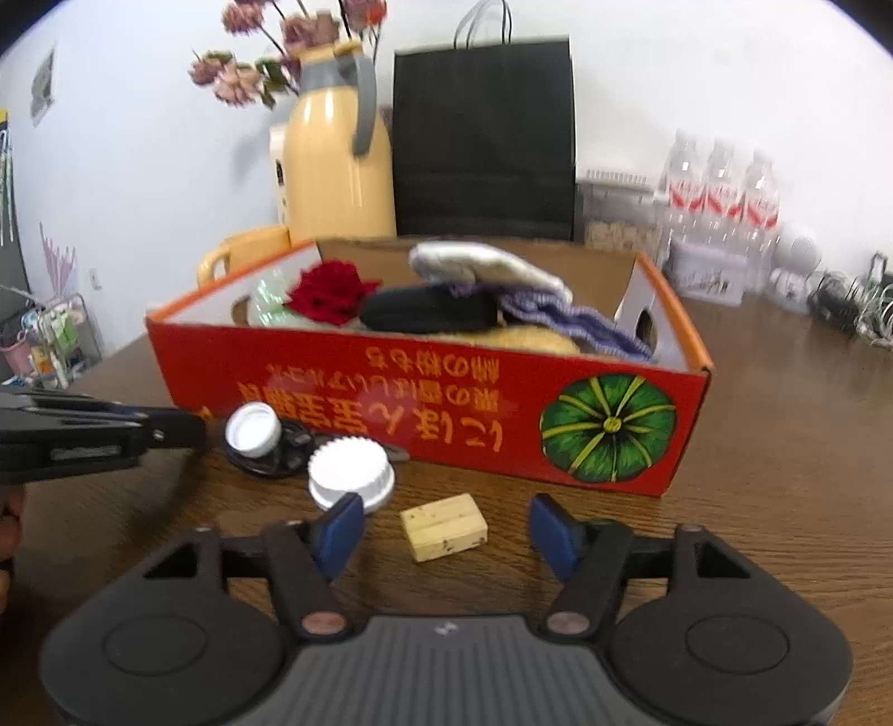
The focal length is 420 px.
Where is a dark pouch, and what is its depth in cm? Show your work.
Location: (426, 308)
Endpoints: (359, 312), (496, 306)
Size in pixels = √((496 - 359)² + (312 - 306)²) = 137 px
True size ≈ 7.2 cm
Depth = focal length × true size / size in pixels = 420 × 7.2 / 137 = 22.1 cm
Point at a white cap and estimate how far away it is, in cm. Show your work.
Location: (345, 464)
Endpoints: (309, 471), (394, 477)
Size in pixels = √((394 - 309)² + (477 - 471)²) = 85 px
True size ≈ 4.0 cm
Depth = focal length × true size / size in pixels = 420 × 4.0 / 85 = 19.8 cm
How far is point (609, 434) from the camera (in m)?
0.169
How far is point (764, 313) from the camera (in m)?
0.427
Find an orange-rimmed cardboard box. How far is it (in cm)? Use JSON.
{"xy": [603, 422], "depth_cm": 16.7}
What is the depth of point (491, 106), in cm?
44.1
